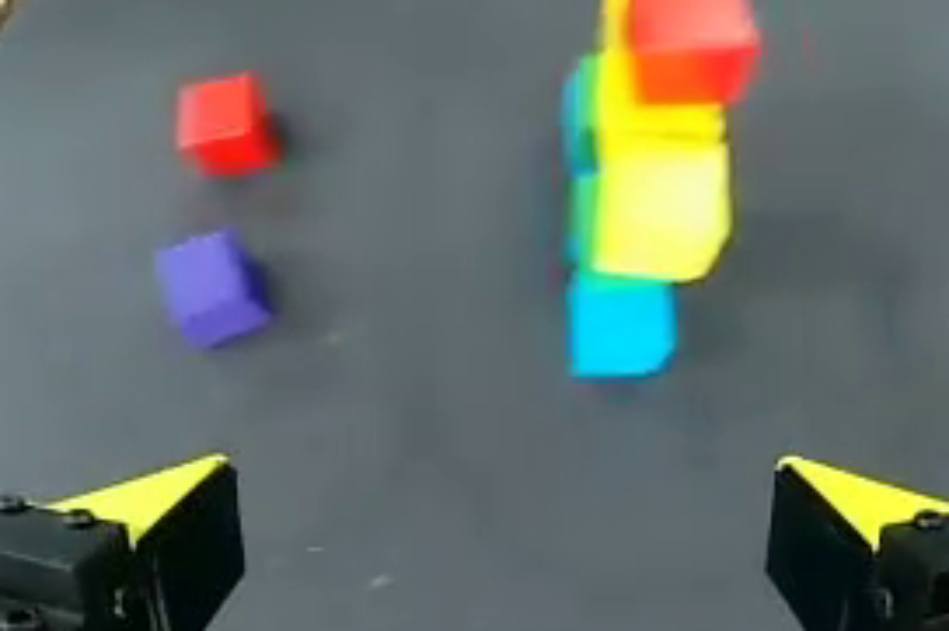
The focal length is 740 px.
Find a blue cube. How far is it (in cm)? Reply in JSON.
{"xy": [622, 315], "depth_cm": 24.2}
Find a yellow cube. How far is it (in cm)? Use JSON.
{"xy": [661, 186], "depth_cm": 19.9}
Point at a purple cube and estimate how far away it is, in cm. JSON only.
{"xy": [211, 280], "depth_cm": 24.6}
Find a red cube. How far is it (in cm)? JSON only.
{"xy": [692, 36], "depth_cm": 18.5}
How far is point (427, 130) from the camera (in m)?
0.312
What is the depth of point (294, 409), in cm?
25.6
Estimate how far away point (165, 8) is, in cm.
35.1
